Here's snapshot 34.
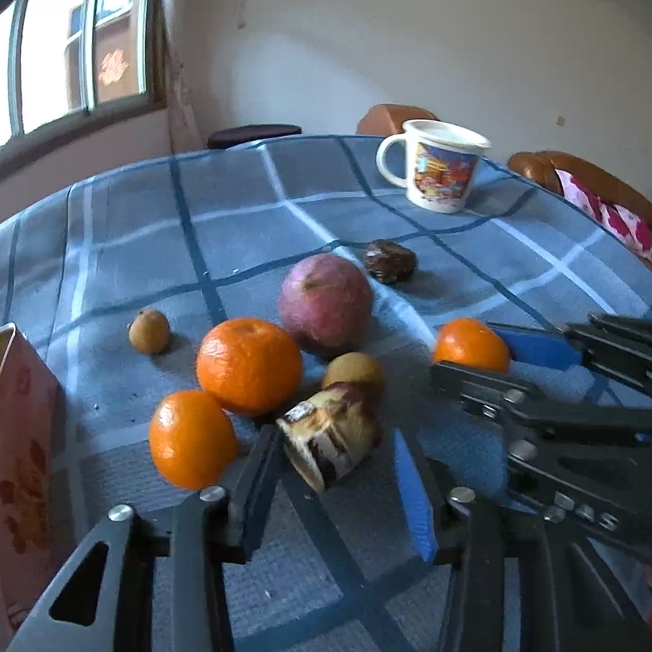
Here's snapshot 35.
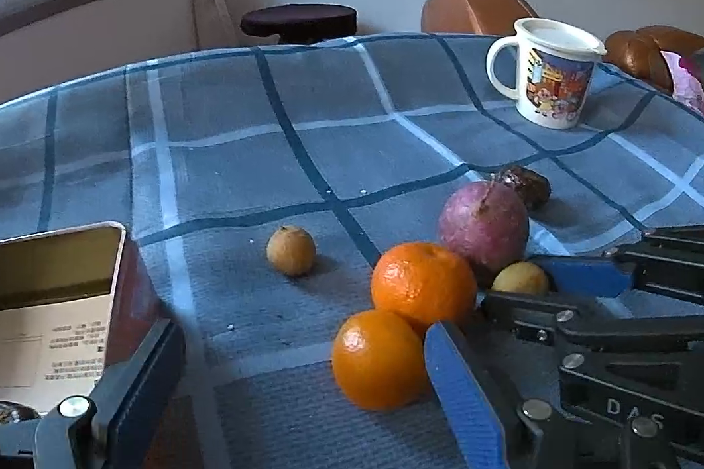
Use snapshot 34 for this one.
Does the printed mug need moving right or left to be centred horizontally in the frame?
Left
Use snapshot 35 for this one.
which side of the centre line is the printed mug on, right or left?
Right
